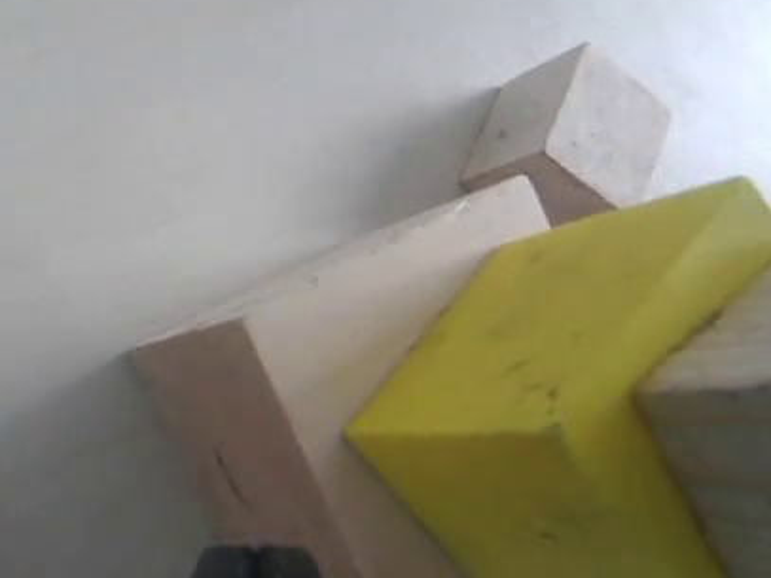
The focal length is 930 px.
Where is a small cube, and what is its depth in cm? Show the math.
Location: (569, 126)
Edges: (495, 103), (653, 172)
Apparent size = √((653 - 495)² + (172 - 103)²) = 172 px
Real size ≈ 5.3 cm
Depth = focal length × real size / apparent size = 930 × 5.3 / 172 = 28.7 cm
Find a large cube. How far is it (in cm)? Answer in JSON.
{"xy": [296, 412], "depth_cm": 18.3}
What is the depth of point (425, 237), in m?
0.198
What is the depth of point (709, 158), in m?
0.346
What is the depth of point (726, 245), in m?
0.149
